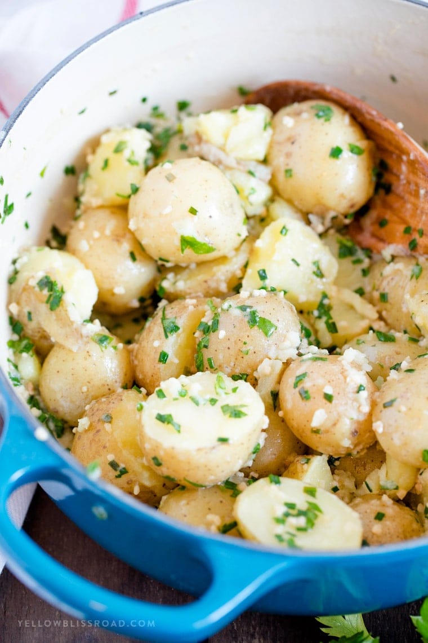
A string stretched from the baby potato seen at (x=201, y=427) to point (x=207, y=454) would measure 1.1cm.
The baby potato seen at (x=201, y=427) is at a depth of 36.1cm.
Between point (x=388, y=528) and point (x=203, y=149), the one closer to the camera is point (x=388, y=528).
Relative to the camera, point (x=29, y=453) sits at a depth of 34.0cm.
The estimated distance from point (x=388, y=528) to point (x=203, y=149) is 19.3cm.
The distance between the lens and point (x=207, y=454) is 35.5cm.
